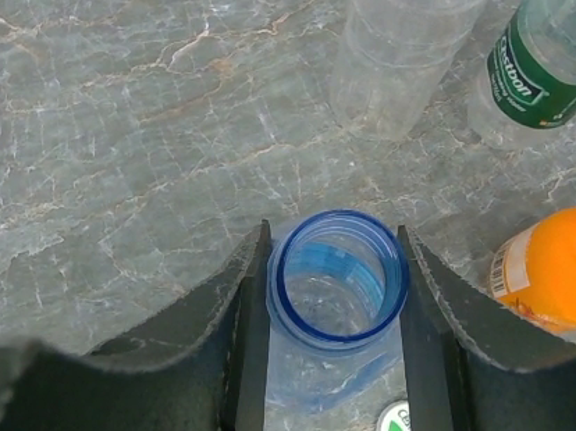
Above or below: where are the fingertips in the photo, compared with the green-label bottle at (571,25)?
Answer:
below
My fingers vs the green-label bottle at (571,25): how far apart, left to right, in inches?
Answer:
right by 4.2 inches
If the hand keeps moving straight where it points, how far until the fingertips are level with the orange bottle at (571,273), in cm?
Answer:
4.9 centimeters
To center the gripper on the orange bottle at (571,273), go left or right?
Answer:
right
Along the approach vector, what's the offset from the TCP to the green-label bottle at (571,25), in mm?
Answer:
130 millimeters
